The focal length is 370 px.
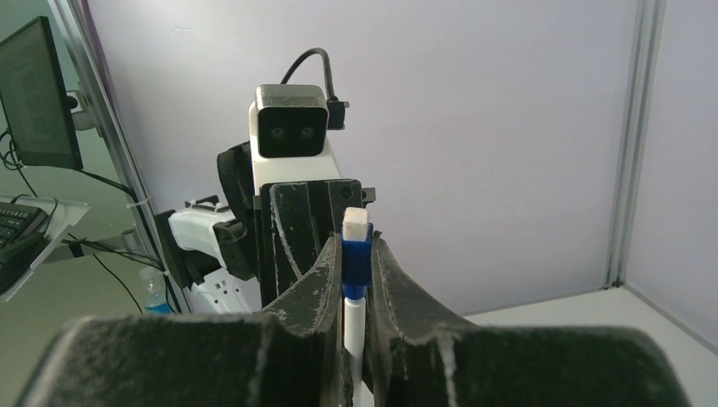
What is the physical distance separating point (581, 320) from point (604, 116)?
432 mm

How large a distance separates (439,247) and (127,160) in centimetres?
65.9

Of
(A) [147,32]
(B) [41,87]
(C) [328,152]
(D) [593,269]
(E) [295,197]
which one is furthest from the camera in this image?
(D) [593,269]

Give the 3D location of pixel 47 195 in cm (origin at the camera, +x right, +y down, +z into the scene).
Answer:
(-59.7, -1.6, 68.5)

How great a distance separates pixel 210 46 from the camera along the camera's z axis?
0.645 metres

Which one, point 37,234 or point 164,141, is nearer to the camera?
point 37,234

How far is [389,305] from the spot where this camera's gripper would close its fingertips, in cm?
6.8

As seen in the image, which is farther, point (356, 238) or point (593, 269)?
point (593, 269)

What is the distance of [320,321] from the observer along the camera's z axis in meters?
0.071

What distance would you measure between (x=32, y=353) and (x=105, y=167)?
571 millimetres

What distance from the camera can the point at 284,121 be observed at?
21.5cm

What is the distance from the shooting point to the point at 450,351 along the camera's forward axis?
3.2 centimetres

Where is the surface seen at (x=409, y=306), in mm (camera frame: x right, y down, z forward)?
(11, 23, 81)

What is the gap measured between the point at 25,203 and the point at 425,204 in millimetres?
769

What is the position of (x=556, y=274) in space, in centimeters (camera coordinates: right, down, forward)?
(47.4, 17.2, 88.4)

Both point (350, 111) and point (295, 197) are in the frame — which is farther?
point (350, 111)

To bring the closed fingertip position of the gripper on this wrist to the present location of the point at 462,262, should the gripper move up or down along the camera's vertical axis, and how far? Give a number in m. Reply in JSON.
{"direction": "down", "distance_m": 0.120}

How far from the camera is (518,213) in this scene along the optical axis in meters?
0.820

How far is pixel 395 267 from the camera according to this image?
110 millimetres

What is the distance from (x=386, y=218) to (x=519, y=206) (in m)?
0.300

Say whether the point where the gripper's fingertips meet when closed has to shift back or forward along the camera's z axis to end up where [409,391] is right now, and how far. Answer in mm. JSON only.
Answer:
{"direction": "back", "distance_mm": 110}

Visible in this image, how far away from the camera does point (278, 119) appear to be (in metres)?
0.212

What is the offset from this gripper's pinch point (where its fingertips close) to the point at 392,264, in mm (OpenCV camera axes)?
(11, 2, -37)

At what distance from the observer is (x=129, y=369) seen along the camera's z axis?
1.22 inches

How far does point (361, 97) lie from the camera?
0.704 meters

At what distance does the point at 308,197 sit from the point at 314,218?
1.4cm

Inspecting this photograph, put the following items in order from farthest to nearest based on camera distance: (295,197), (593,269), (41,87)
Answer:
(593,269)
(41,87)
(295,197)
